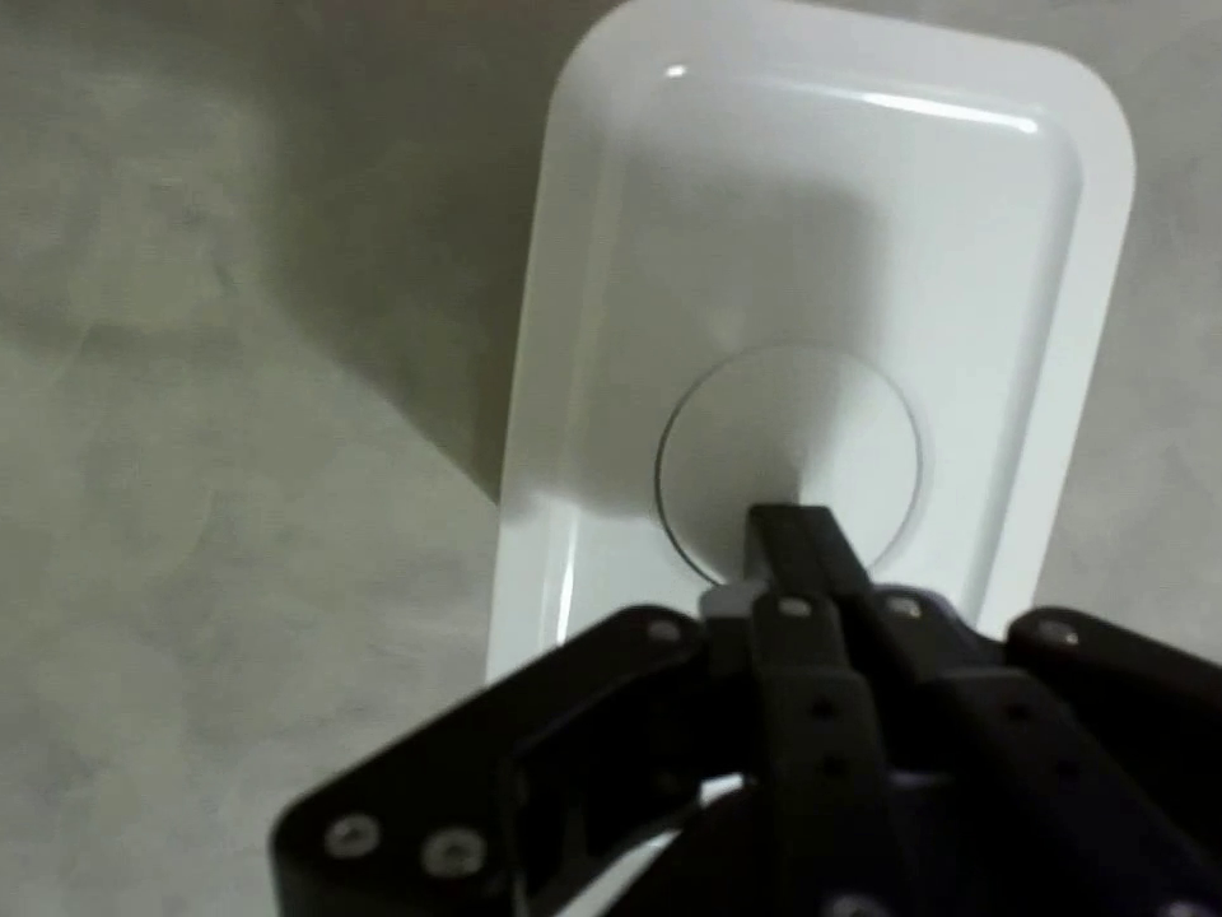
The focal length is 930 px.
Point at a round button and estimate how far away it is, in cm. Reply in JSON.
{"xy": [791, 431], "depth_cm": 17.0}
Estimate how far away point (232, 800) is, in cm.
35.6
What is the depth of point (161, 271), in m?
0.30
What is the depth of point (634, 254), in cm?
16.0
